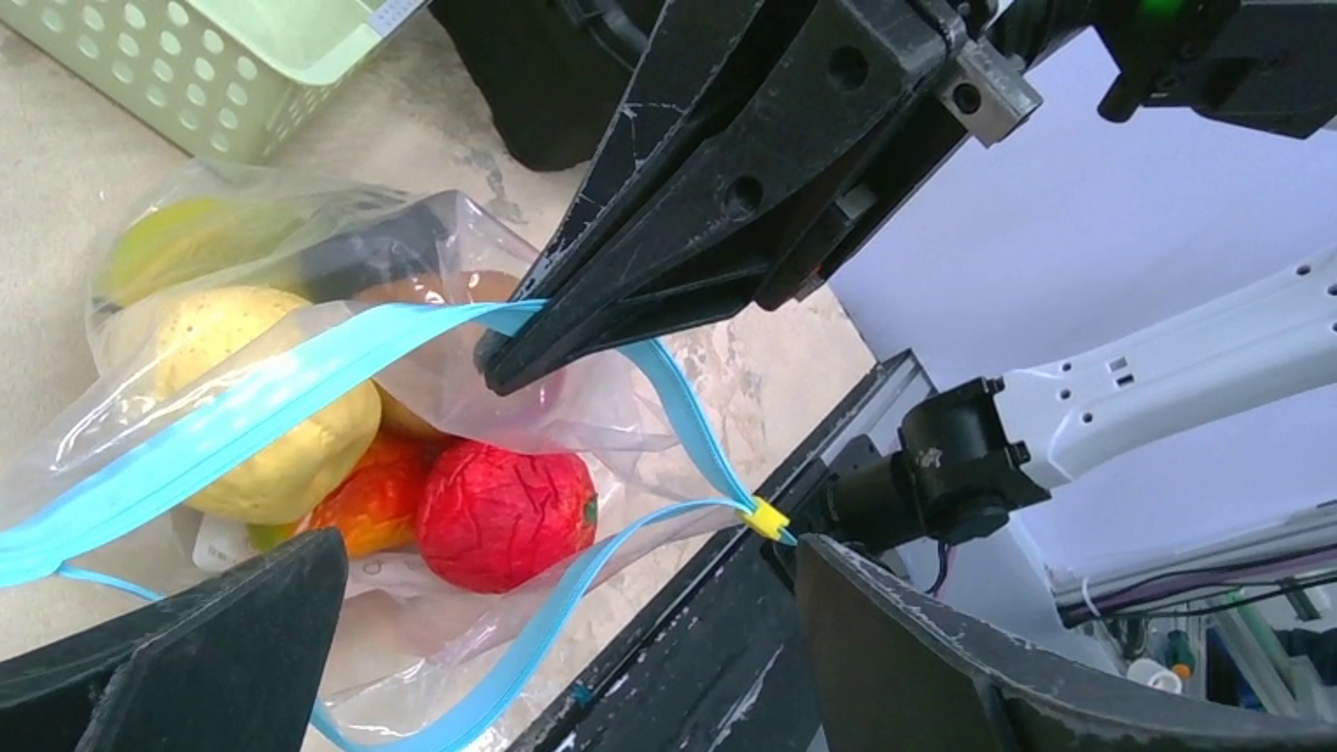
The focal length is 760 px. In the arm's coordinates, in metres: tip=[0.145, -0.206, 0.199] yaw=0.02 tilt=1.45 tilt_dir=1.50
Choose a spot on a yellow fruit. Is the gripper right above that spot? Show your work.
Yellow fruit: at (210, 322)
Where the gripper would land: (270, 716)
Gap right in the image ~ -0.068 m
Gap up in the image ~ 0.077 m
Image right, in the arm's axes = (cos(yaw), sin(yaw)) = (cos(0.02), sin(0.02)) = (1.000, 0.020)
Image up, in the arm's axes = (-sin(yaw), cos(yaw)) = (-0.020, 1.000)
Move = gap right * image right + gap up * image up = -0.068 * (1.000, 0.020) + 0.077 * (-0.020, 1.000) = (-0.070, 0.076) m
Target = tip + move = (0.145, -0.206) + (-0.070, 0.076) = (0.075, -0.130) m
Distance to move = sqrt((-0.070)**2 + 0.076**2) = 0.103 m
Lined up (within 0.02 m)? 0.103 >= 0.02, so no
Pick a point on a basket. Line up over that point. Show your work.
Basket: at (221, 69)
Where the gripper would land: (270, 716)
Gap right in the image ~ -0.097 m
Gap up in the image ~ 0.223 m
Image right, in the arm's axes = (cos(yaw), sin(yaw)) = (cos(0.02), sin(0.02)) = (1.000, 0.020)
Image up, in the arm's axes = (-sin(yaw), cos(yaw)) = (-0.020, 1.000)
Move = gap right * image right + gap up * image up = -0.097 * (1.000, 0.020) + 0.223 * (-0.020, 1.000) = (-0.101, 0.221) m
Target = tip + move = (0.145, -0.206) + (-0.101, 0.221) = (0.044, 0.015) m
Distance to move = sqrt((-0.101)**2 + 0.221**2) = 0.243 m
Lined up to begin with (within 0.02 m)? 0.243 >= 0.02, so no
